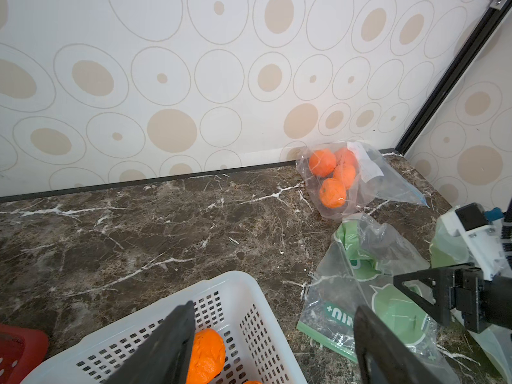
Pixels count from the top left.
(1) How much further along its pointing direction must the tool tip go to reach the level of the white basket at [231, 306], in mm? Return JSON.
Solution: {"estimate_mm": 159}
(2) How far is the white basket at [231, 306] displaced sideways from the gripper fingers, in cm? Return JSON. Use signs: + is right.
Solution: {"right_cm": -6.0}
